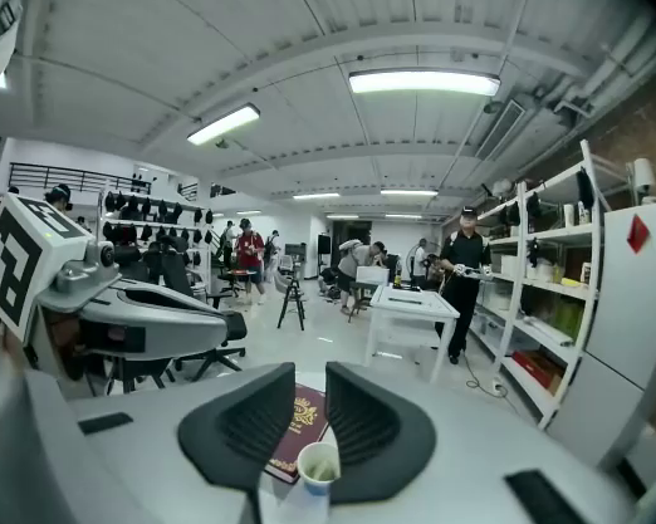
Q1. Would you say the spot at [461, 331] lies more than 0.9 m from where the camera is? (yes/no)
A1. Yes.

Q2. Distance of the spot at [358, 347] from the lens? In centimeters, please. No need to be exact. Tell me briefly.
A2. The distance between the lens and the spot at [358, 347] is 215 cm.

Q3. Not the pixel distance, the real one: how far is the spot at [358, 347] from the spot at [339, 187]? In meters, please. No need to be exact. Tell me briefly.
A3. The spot at [358, 347] and the spot at [339, 187] sit about 4.04 m from each other.

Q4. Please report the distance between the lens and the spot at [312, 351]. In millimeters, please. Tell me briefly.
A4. Looking through the camera, the spot at [312, 351] is about 1983 mm away.

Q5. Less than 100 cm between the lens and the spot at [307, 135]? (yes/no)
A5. No.

